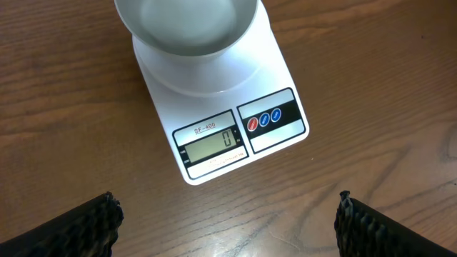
The arm's lateral step to align the jaws with the white scale @ (232, 123) is 0.2 centimetres to the right.
The image puts the white scale @ (232, 123) at a depth of 25.0 centimetres.
